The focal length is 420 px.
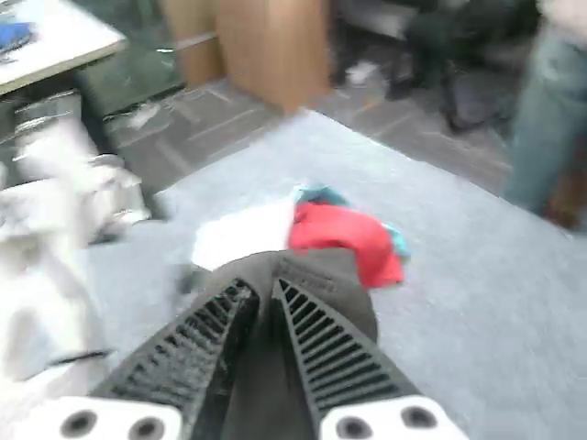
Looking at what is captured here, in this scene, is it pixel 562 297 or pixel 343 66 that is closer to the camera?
pixel 562 297

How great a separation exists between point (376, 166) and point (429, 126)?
128.6 cm

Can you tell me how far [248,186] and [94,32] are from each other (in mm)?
851

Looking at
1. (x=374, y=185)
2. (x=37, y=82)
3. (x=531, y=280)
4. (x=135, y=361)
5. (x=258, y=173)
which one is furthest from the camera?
(x=37, y=82)

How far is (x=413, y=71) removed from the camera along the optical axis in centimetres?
196.4

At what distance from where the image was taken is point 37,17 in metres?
1.379

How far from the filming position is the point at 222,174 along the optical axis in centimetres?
67.6

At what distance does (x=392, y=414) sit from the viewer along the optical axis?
74 millimetres

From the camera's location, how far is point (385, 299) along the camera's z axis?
455 mm

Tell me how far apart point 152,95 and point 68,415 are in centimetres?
251.8

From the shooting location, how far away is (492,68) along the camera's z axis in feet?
6.257

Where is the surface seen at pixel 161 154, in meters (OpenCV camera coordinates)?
(-0.614, -0.293, 2.025)

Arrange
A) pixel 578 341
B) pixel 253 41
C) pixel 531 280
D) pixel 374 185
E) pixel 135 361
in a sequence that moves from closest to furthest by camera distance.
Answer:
pixel 135 361 < pixel 578 341 < pixel 531 280 < pixel 374 185 < pixel 253 41

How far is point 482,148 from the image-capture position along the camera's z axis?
159.4 centimetres

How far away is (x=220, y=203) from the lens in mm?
628

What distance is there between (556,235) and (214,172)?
0.482m

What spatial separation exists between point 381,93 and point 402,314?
1.756 meters

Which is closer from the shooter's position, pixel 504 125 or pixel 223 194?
pixel 223 194

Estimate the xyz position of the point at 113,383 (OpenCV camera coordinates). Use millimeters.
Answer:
(-35, 33, 83)

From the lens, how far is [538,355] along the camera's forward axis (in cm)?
38.3

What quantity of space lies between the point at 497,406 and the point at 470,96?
1733 mm

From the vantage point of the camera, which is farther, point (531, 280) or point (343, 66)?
point (343, 66)

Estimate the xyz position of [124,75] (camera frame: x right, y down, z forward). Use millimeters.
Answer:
(-877, -744, 2235)
